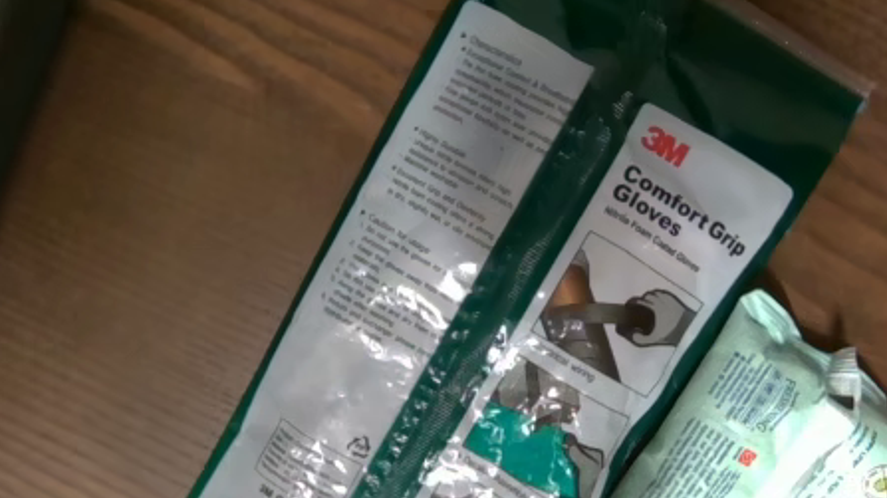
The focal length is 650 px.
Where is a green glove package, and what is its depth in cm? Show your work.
Location: (614, 131)
Endpoints: (325, 241), (637, 439)
Apparent span = √((637 - 325)² + (439 - 241)²) = 370 px
Physical span ≈ 12.8 cm
Depth = focal length × physical span / apparent span = 650 × 12.8 / 370 = 22.5 cm
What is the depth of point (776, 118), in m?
0.216
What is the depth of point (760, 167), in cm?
21.5
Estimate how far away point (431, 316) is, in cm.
22.2
